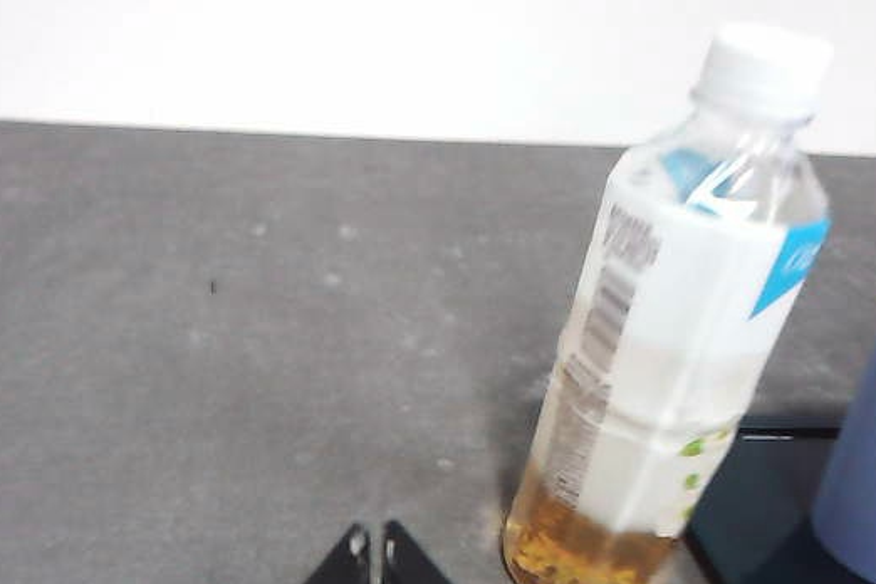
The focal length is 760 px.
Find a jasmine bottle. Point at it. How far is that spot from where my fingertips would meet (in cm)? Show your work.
Where the fingertips would meet: at (383, 546), depth ≈ 12.3 cm
Jasmine bottle: at (658, 346), depth ≈ 22.1 cm
Forward = object depth − fingertip depth = 22.1 − 12.3 = 9.8 cm
Right of the fingertips ≈ 8.1 cm
Down from the fingertips ≈ -3.4 cm
Straight-line distance = √(forward² + right² + down²) = √(9.8² + 8.1² + (-3.4)²) = 13.2 cm
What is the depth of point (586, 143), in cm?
75.8
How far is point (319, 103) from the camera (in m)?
0.697
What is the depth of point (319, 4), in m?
0.646
